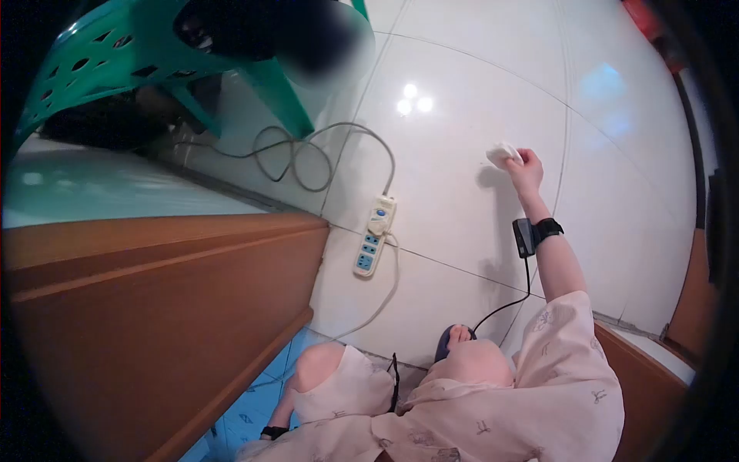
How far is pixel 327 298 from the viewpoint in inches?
23.32

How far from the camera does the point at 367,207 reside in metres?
0.560

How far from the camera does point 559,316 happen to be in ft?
0.736

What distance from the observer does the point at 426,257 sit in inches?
22.23

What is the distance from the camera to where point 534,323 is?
0.260 meters

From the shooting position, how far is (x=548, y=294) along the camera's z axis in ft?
0.987

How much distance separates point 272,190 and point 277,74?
31.0cm

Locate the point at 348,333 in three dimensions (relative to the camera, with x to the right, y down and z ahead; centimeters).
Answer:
(-4.0, 27.9, 59.0)

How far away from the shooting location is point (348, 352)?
11.35 inches

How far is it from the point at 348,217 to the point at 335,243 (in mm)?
73

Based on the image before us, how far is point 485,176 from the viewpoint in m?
0.505

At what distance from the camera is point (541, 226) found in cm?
34.0

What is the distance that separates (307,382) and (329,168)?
18.71 inches

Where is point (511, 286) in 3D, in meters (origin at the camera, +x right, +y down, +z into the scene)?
(0.389, 0.151, 0.521)

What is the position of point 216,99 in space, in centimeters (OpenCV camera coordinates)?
(-49.1, -43.2, 58.9)
